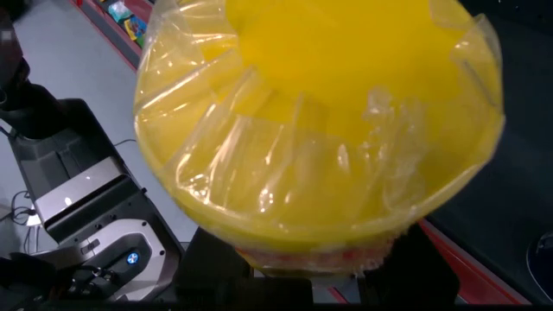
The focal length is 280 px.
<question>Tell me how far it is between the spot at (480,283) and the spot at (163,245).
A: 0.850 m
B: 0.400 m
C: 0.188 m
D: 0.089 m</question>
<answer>B</answer>
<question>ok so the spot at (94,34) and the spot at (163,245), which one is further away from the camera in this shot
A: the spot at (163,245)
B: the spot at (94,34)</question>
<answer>B</answer>
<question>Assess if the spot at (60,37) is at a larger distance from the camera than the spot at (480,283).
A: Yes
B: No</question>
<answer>A</answer>
